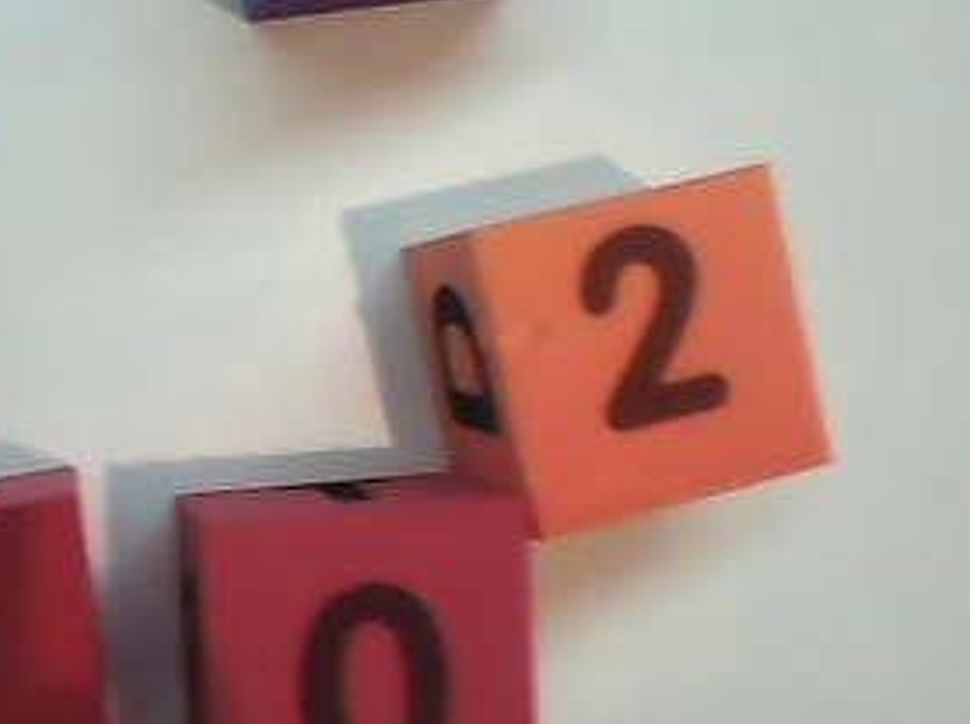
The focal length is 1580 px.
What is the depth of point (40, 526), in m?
0.231
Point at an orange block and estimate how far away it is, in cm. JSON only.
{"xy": [618, 355], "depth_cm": 24.9}
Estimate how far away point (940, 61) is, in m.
0.319
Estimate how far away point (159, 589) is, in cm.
28.3
